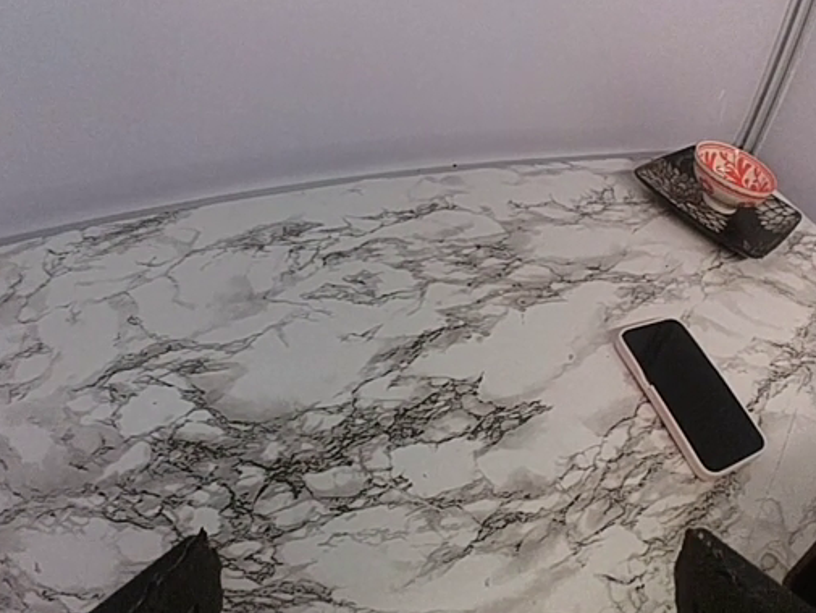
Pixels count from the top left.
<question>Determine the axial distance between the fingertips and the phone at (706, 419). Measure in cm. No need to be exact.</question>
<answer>roughly 24 cm</answer>
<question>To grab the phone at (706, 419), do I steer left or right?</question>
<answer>right</answer>
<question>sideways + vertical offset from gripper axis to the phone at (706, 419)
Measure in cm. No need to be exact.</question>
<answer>21 cm to the right, 16 cm down</answer>
